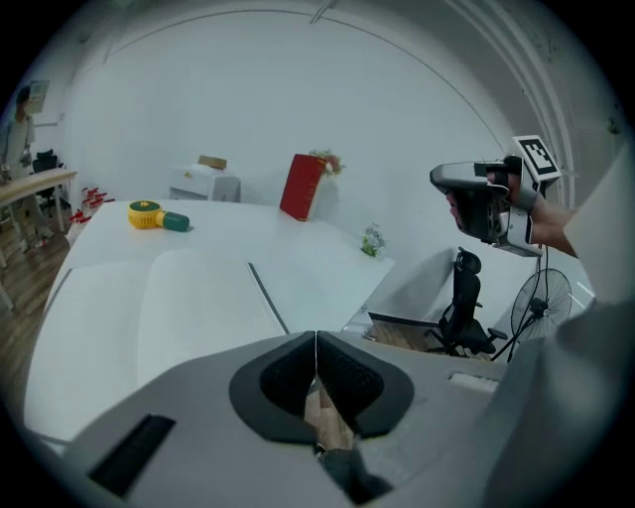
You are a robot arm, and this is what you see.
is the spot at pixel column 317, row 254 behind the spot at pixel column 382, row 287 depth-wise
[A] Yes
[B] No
[B]
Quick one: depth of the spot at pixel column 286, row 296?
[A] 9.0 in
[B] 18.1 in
[A]
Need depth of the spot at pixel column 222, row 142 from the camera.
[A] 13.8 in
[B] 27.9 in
[B]
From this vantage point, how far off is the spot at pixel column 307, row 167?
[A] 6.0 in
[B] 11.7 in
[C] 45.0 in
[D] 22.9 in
[D]
